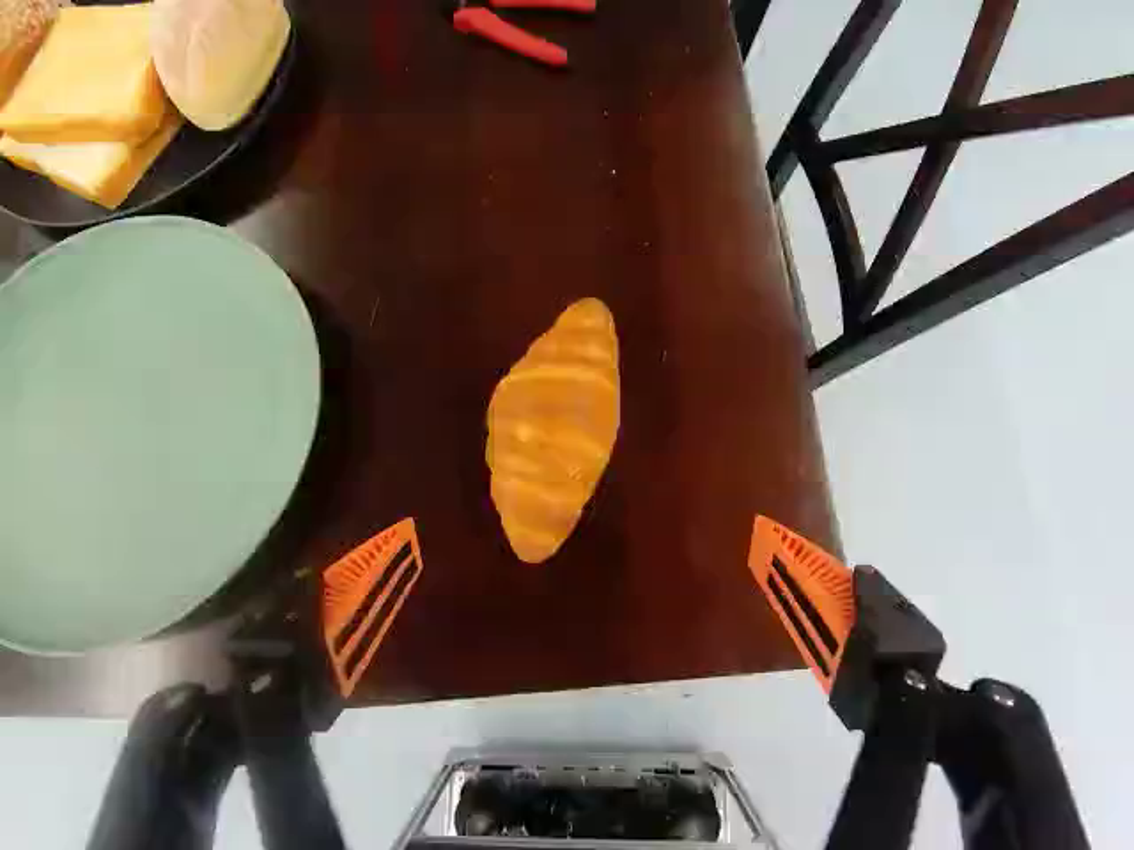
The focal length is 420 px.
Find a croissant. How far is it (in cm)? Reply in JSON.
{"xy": [551, 431], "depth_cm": 19.7}
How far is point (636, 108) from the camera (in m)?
0.285
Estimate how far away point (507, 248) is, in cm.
26.6
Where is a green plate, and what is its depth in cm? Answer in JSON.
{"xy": [140, 427], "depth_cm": 23.1}
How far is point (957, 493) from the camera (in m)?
0.937
